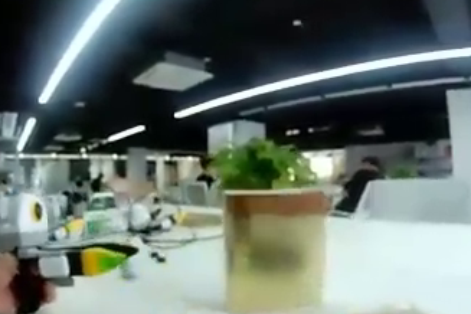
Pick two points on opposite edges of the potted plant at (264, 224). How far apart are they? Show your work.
Real span ≈ 12.8 cm
Edges: (224, 228), (325, 219)
Span in the image = √((325 − 224)² + (228 − 219)²) = 101 px
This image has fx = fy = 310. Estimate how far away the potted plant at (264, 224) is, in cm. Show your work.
Depth = focal length × real span / span in the image = 310 × 12.8 / 101 = 39.3 cm
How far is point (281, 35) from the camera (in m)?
3.42
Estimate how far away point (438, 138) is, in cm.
464.8
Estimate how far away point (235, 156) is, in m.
1.04
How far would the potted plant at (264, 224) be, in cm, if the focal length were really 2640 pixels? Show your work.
Depth = focal length × real span / span in the image = 2640 × 12.8 / 101 = 334.6 cm
